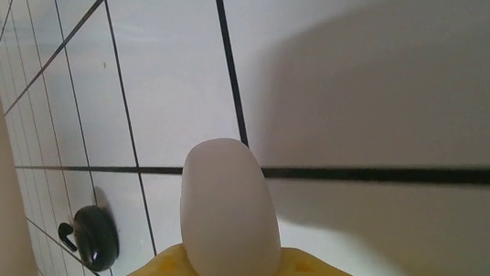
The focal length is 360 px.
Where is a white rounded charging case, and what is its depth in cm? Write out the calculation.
Pixel: (229, 217)
Endpoints: (185, 248), (279, 235)
Span in the image = √((279 − 185)² + (248 − 235)²) = 95 px
Real span ≈ 2.1 cm
Depth = focal length × real span / span in the image = 360 × 2.1 / 95 = 8.0 cm
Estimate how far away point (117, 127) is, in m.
0.222
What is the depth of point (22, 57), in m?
0.433
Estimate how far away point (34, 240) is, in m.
0.661
